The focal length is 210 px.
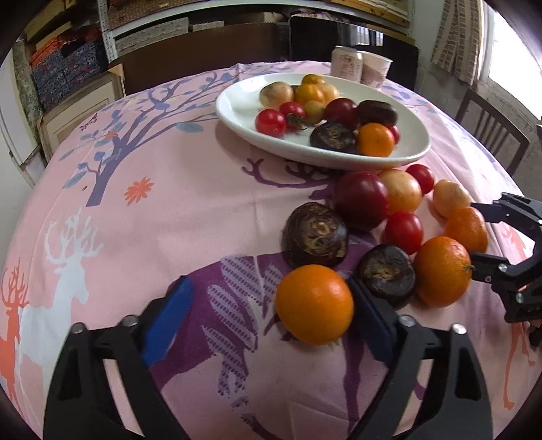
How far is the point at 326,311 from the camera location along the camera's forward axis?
0.274 feet

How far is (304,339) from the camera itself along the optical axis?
0.290 feet

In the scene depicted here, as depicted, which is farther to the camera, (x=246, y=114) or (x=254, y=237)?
(x=246, y=114)

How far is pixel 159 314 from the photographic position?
7.3cm

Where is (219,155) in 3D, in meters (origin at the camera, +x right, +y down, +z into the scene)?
(-0.046, -0.064, 0.188)

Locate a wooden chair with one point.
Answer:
(491, 132)

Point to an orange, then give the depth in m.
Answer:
(314, 303), 0.086 m

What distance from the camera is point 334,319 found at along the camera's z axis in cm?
8.3

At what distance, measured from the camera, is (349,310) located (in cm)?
8.7

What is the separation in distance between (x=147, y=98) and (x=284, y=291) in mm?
462

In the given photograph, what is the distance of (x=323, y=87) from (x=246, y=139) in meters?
0.15

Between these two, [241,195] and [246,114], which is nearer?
[241,195]

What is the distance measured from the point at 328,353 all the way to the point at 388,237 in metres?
0.09

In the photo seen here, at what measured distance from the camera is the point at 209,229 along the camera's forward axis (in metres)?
0.14

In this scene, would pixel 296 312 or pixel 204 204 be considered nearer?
pixel 296 312

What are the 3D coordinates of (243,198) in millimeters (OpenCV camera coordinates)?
(-18, -19, 154)

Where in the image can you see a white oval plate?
[236,114]

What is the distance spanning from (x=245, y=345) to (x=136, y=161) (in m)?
0.21

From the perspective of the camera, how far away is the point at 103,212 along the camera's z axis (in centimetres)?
15.0

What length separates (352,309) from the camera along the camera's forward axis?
89 millimetres
